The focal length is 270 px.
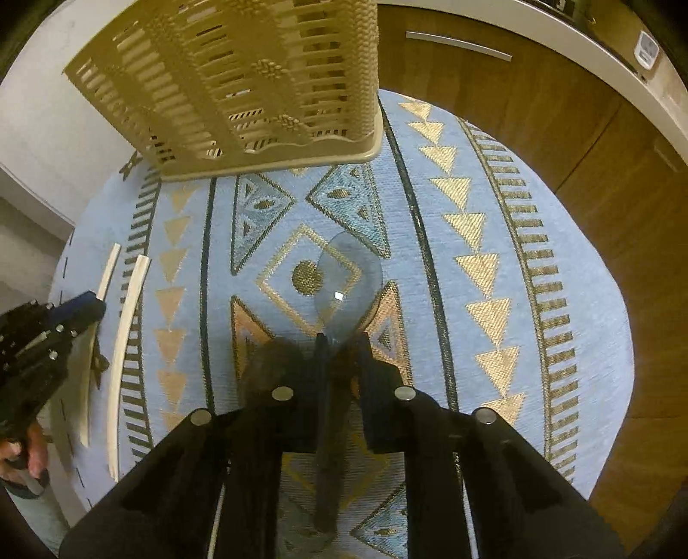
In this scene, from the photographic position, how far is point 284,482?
11.2 centimetres

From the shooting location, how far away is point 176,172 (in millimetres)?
169

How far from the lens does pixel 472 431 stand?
64mm

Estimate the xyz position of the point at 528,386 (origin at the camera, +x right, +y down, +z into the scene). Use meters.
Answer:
(0.105, 0.060, 0.113)

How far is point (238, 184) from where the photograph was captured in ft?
0.547

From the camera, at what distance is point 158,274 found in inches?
6.10

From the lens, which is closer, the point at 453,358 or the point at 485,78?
the point at 453,358

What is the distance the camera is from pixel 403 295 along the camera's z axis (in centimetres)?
13.5

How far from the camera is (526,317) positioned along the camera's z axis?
0.124 m

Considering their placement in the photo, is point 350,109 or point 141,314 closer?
point 350,109

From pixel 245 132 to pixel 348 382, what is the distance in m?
0.152

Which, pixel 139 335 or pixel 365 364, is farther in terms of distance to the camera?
pixel 139 335

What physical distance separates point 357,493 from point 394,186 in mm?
179

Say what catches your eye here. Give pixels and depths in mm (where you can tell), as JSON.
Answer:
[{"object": "clear plastic spoon", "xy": [344, 280]}, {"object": "utensil basket", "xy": [258, 86], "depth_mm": 102}]

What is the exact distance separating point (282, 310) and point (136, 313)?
11.8cm

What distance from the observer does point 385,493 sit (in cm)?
10.6

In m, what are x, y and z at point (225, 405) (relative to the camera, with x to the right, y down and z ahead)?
(-0.066, 0.071, 0.127)

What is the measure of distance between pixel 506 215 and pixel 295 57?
0.487 feet
